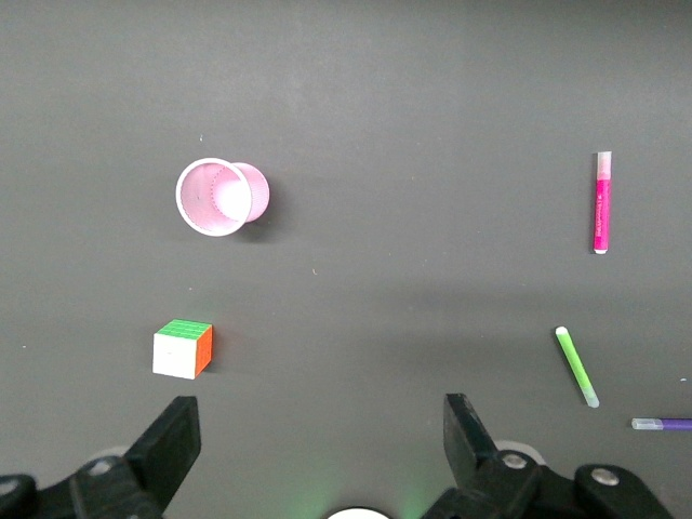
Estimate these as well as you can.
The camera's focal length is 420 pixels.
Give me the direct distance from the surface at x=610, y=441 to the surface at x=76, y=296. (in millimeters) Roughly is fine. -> 836 millimetres
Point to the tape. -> not found
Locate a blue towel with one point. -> can't see any blue towel
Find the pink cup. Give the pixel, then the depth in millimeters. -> x=222, y=195, 581 millimetres
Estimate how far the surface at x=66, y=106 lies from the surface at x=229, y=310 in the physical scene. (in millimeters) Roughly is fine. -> 361 millimetres
